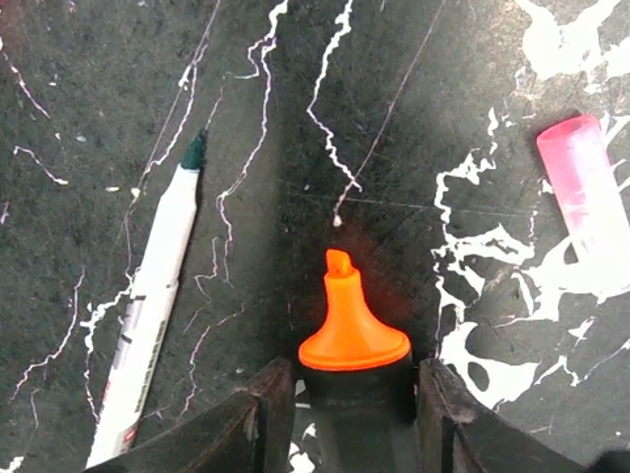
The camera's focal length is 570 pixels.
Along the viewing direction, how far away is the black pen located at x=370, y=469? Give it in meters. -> Somewhere near 0.148 m.
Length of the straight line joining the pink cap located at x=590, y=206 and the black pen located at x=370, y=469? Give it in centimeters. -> Somewhere around 8.4 cm.
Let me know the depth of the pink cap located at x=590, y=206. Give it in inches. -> Approximately 4.8 in.
